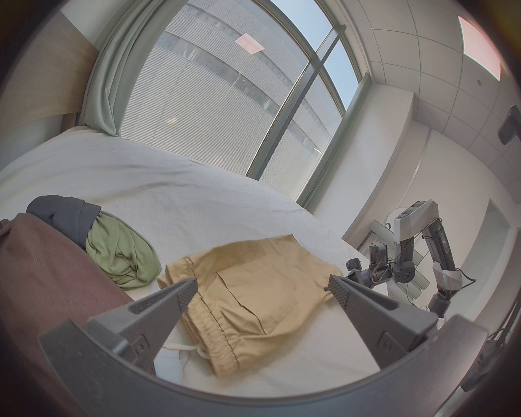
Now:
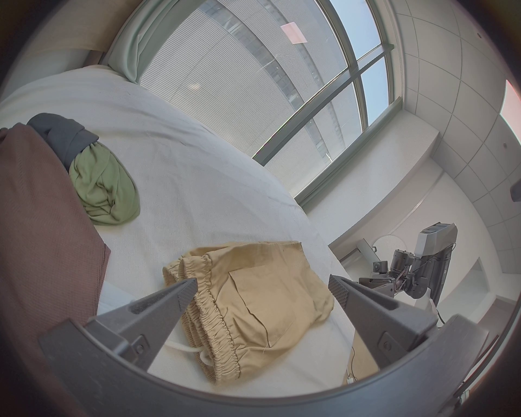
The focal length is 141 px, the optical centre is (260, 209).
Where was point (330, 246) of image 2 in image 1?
[343, 237]
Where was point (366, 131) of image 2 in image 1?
[345, 116]
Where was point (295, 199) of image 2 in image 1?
[297, 202]
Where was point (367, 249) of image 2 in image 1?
[380, 229]
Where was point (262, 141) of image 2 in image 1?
[251, 156]
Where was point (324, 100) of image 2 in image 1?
[297, 98]
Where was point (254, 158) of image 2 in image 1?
[247, 175]
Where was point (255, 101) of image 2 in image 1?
[233, 120]
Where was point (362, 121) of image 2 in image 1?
[338, 107]
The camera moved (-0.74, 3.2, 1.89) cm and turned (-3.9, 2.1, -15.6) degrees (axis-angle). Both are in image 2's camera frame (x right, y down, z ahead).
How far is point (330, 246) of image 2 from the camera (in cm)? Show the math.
Same point in image 1: (343, 237)
Lens distortion: too large to triangulate
Depth by eye ~ 203.5 cm
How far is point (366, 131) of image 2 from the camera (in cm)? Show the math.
Same point in image 1: (345, 116)
Lens distortion: too large to triangulate
Depth by eye ~ 165.4 cm
